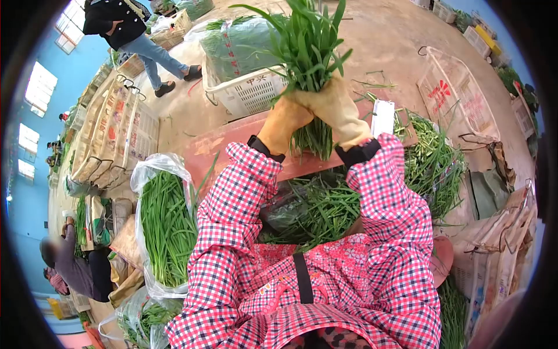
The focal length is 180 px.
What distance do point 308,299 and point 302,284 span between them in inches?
1.81

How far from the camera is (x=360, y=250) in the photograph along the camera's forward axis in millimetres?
393

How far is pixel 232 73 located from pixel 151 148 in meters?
0.860

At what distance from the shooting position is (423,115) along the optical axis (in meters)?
0.872

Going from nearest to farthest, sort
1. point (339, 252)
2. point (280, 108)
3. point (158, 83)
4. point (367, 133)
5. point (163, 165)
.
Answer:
point (367, 133), point (280, 108), point (339, 252), point (163, 165), point (158, 83)

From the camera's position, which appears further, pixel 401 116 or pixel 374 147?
pixel 401 116

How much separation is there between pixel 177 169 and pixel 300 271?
0.525 metres

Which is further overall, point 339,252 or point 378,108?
point 378,108

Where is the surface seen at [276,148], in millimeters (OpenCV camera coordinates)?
(-2, -50, 291)

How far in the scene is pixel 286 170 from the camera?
22.70 inches

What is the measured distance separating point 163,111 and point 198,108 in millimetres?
441

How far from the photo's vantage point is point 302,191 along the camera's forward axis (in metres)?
0.655

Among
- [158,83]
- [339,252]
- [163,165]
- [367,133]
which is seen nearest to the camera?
[367,133]

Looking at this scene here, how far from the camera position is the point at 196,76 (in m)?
1.263

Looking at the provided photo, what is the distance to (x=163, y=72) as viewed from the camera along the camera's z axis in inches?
54.97

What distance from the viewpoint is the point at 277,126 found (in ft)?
0.940

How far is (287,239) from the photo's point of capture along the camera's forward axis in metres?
0.755

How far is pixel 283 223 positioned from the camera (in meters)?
0.738

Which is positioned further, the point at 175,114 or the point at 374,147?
the point at 175,114

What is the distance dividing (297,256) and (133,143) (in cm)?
119.4

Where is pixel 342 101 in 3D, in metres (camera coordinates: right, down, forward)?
(0.098, -0.118, 0.244)

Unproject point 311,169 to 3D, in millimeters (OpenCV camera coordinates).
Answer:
(105, -29, 559)

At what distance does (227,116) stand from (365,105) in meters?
0.849
